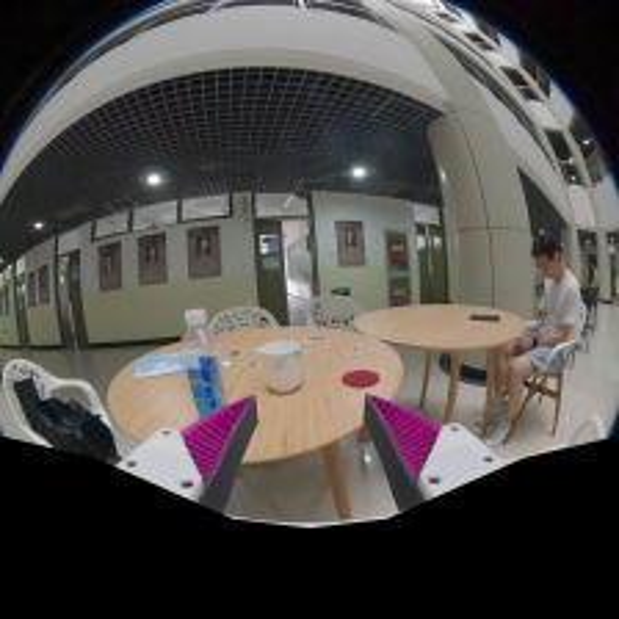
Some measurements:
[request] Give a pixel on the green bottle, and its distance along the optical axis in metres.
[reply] No green bottle in view
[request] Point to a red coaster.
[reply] [360, 379]
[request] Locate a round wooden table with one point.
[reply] [277, 404]
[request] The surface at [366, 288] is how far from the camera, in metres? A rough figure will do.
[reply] 5.1 metres
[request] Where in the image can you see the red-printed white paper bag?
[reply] No red-printed white paper bag in view
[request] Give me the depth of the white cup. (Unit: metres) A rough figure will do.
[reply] 0.5 metres
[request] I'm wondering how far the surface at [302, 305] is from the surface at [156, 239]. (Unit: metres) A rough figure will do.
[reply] 3.2 metres
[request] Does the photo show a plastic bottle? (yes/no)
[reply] Yes
